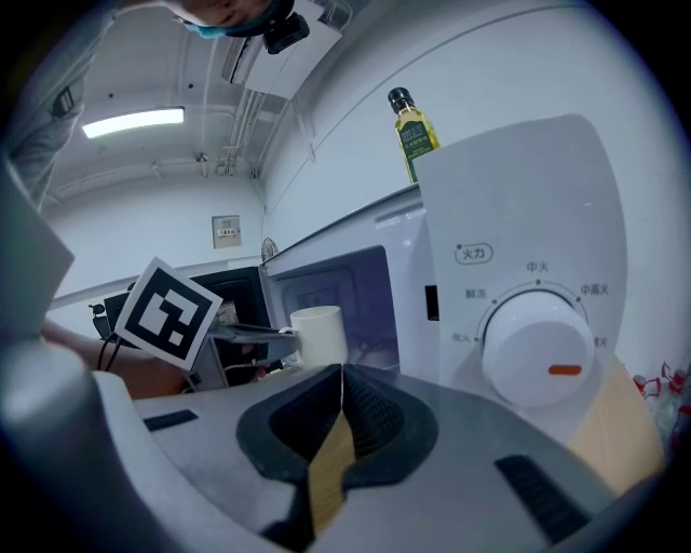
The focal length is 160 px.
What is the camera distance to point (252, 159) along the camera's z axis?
213.2 centimetres

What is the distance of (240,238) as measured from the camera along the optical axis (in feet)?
7.848

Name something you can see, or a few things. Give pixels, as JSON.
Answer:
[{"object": "white dial", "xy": [537, 348]}]

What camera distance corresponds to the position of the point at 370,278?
1.472 ft

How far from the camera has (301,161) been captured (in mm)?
1454

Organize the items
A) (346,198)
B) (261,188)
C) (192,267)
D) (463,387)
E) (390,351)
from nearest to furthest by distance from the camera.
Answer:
(463,387) → (390,351) → (346,198) → (192,267) → (261,188)

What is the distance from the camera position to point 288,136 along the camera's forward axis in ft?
5.140

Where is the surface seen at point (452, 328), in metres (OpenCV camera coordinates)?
(0.047, 0.020, 0.062)

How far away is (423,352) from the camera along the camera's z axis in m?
0.105

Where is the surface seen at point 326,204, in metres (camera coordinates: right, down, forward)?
(-0.152, -0.656, 1.280)

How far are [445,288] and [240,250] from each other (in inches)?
117.57

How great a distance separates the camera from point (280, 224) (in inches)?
82.05

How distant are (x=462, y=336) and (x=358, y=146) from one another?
128.0cm

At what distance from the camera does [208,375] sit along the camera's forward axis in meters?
0.096

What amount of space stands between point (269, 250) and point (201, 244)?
156.6 centimetres

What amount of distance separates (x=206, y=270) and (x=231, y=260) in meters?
0.425

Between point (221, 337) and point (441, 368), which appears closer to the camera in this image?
point (441, 368)
